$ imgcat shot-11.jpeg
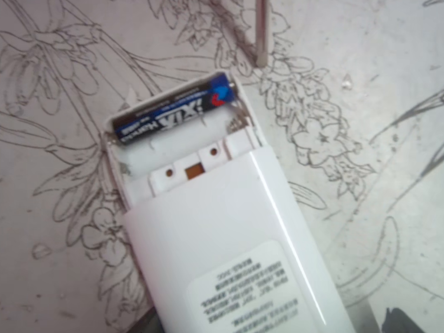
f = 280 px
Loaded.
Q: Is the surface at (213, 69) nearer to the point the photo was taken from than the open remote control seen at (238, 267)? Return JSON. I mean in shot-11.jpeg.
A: {"value": false}
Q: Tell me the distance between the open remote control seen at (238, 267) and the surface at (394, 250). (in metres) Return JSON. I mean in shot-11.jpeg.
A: {"value_m": 0.060}
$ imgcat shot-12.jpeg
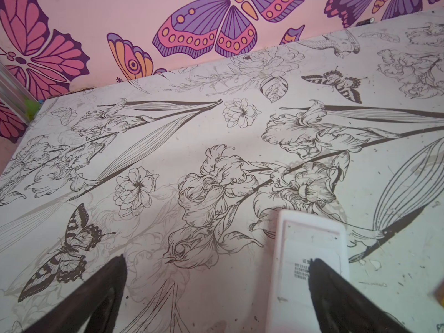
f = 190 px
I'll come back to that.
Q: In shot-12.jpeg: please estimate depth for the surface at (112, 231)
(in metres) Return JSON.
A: {"value_m": 0.196}
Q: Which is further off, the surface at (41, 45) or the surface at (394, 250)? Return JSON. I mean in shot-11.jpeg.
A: {"value": "surface at (41, 45)"}
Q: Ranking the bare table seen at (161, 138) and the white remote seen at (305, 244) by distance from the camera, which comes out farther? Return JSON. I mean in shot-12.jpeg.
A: {"value": "bare table"}
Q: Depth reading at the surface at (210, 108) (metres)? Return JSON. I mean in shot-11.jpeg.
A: {"value_m": 0.102}
